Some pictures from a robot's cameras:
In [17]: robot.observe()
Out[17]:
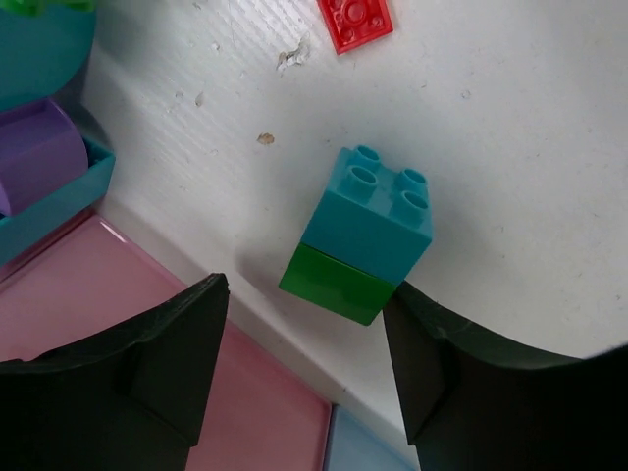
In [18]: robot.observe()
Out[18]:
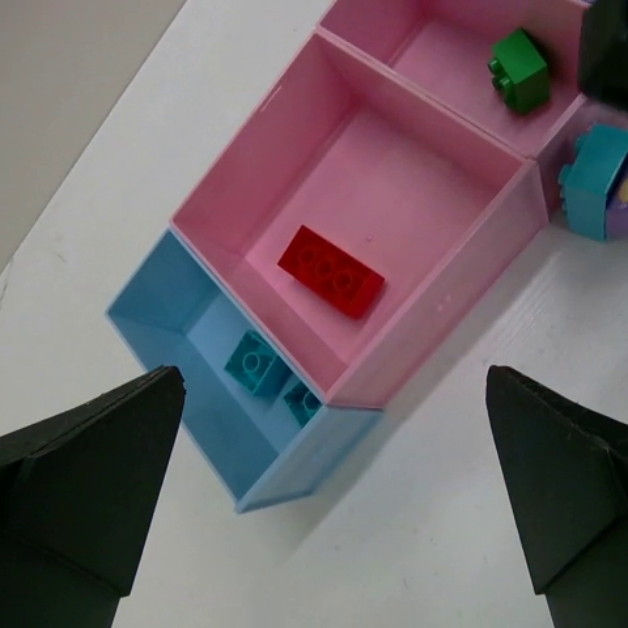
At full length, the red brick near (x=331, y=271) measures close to 7 centimeters.
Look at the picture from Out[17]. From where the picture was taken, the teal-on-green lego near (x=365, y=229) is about 10 centimeters away.
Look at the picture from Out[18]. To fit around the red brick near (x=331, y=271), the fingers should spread 3 centimeters.
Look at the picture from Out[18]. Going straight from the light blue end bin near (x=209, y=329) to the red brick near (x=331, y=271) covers 12 centimeters.
